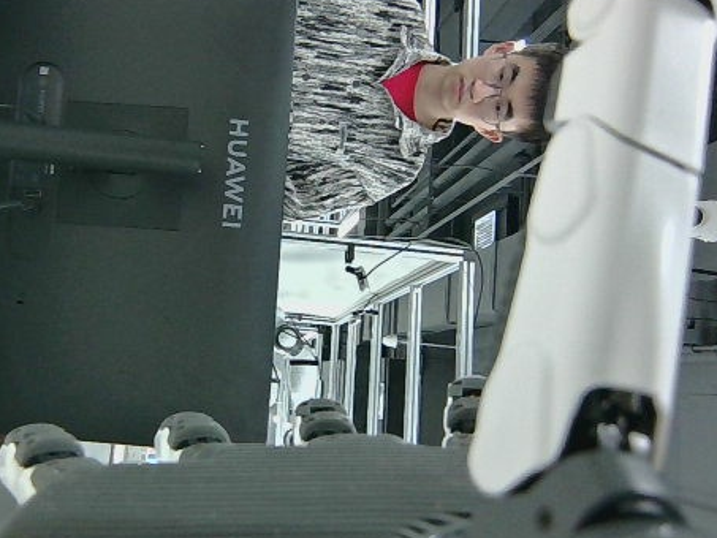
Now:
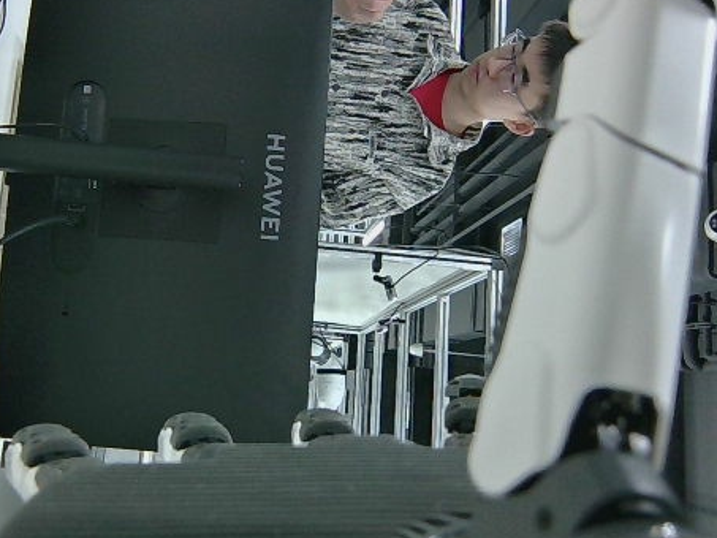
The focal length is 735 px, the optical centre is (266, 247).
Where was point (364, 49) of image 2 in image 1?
[336, 38]
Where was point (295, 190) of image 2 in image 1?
[258, 177]
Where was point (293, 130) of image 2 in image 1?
[256, 116]
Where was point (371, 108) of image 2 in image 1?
[341, 98]
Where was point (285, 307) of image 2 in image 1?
[249, 296]
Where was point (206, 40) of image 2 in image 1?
[168, 21]
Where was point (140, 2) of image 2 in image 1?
out of view
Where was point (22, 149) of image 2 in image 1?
out of view
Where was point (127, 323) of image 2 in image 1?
[85, 312]
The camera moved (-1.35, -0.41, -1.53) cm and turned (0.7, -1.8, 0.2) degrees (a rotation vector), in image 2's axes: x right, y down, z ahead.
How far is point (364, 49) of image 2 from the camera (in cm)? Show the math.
In image 1: (336, 38)
Lens distortion: small
Corrected for the turn = (336, 38) rotated by (-0.7, 1.8, -0.2) degrees = (358, 47)
Disparity in x = 358 − 364 = -6 px, too small to triangulate
Estimated depth ≈ 151.6 cm
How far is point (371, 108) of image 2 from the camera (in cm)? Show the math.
In image 1: (341, 98)
Lens distortion: small
Corrected for the turn = (341, 98) rotated by (-0.7, 1.8, -0.2) degrees = (364, 106)
Disparity in x = 364 − 371 = -7 px, too small to triangulate
Estimated depth ≈ 152.6 cm
